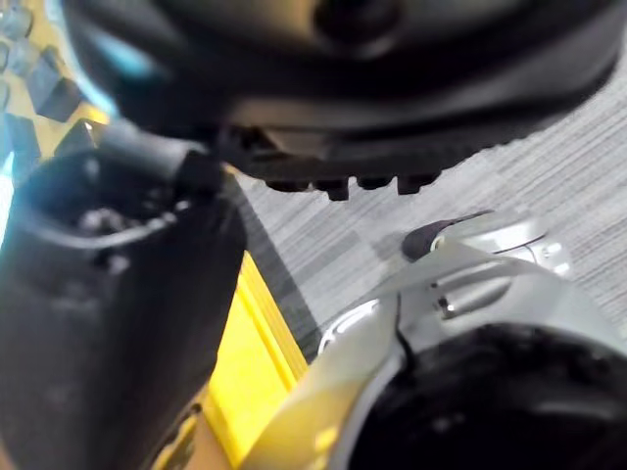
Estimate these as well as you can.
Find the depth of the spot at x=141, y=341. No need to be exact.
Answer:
roughly 0.04 meters
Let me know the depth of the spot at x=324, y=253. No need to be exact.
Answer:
roughly 0.64 meters
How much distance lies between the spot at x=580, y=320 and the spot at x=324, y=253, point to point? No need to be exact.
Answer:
roughly 0.56 meters
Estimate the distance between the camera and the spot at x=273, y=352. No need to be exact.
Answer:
roughly 0.47 meters
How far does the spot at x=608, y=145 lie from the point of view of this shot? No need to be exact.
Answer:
roughly 0.50 meters
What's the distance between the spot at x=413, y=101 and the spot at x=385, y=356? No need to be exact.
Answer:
roughly 0.06 meters
